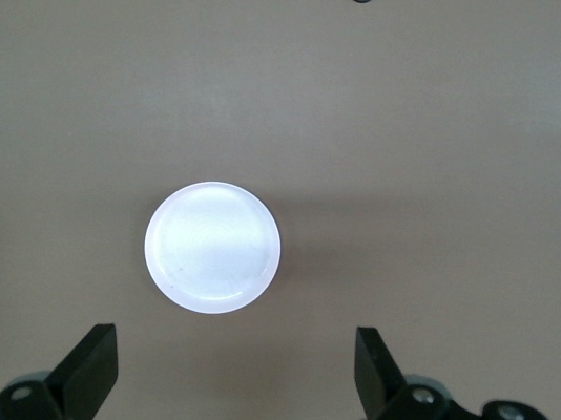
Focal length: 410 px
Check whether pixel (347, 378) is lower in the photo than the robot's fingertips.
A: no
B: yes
B: yes
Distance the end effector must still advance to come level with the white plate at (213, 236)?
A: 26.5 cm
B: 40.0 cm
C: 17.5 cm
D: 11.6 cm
B: 40.0 cm
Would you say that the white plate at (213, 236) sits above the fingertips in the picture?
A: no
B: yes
B: yes
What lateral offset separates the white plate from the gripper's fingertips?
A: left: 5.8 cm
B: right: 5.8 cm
A: left: 5.8 cm
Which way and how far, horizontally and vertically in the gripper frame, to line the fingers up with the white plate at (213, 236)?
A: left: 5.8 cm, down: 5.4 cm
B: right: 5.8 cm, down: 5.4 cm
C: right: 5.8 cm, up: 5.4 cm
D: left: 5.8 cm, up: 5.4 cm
A: left: 5.8 cm, down: 5.4 cm
